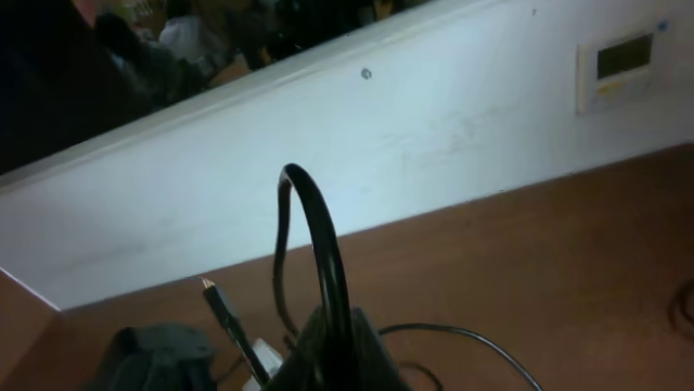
sensor-to-point at (x=150, y=167) distance: 724 millimetres.
sensor-to-point at (x=468, y=274) distance: 617 millimetres.
sensor-to-point at (x=413, y=370) distance: 519 millimetres.
sensor-to-point at (x=192, y=34) distance: 653 millimetres.
sensor-to-point at (x=382, y=61) distance: 598 millimetres.
sensor-to-point at (x=421, y=277) distance: 647 millimetres.
range to the point at (x=136, y=304): 891 millimetres.
